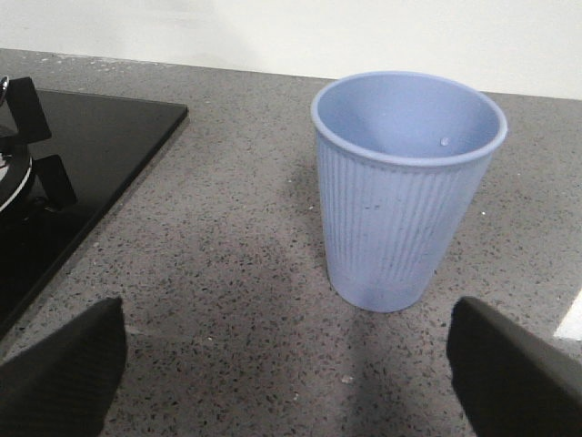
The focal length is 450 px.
Before I do anything, I need to know how wide the pale blue ribbed cup at (406, 140) is. Answer in inches.
about 2.7 inches
What is the longest dimension of the pale blue ribbed cup at (406, 140) (inches)?
about 4.5 inches
